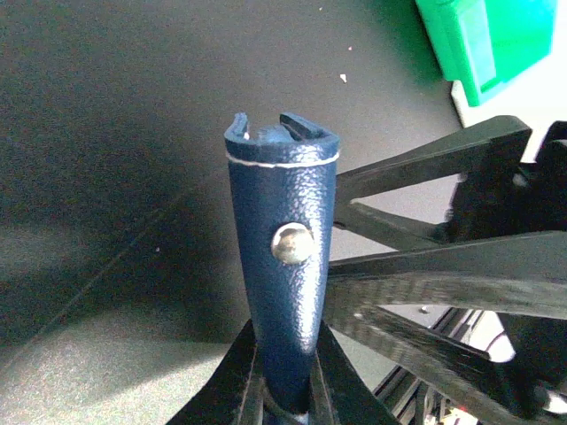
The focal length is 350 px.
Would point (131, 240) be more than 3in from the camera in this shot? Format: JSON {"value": true}
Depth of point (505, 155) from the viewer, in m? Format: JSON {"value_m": 0.121}
